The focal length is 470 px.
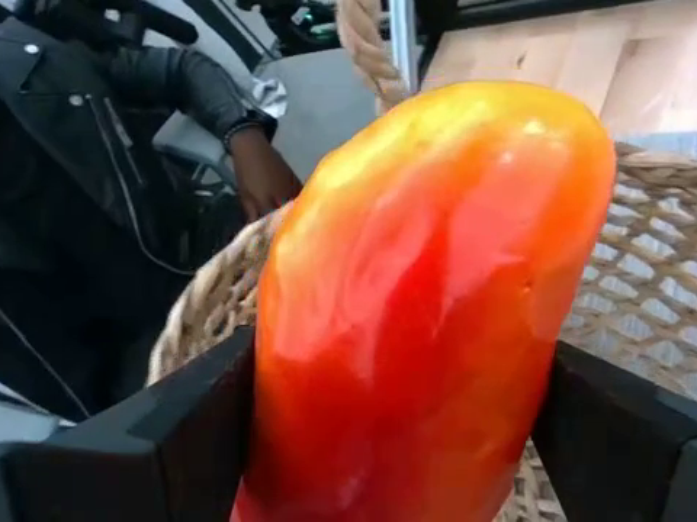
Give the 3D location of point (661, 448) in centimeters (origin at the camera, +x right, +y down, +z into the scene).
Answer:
(4.1, 2.5, 6.1)

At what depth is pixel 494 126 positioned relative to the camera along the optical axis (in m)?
0.070

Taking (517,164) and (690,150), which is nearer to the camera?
(517,164)

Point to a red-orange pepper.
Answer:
(424, 306)

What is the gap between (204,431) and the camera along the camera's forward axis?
0.235 ft

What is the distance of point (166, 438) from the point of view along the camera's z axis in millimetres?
60

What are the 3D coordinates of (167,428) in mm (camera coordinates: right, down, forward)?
(-24, 22, 62)

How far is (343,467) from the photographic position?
2.96 inches

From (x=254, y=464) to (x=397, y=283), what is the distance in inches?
1.77

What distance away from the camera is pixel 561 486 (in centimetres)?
8.5

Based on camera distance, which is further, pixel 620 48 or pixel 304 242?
pixel 620 48

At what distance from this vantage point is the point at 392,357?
71 mm

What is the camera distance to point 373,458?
0.074m

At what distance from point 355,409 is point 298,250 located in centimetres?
2.7

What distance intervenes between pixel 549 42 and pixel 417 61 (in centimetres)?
13.6

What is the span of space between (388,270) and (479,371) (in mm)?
21

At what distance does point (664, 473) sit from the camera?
0.061 m

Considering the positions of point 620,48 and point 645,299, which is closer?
point 645,299
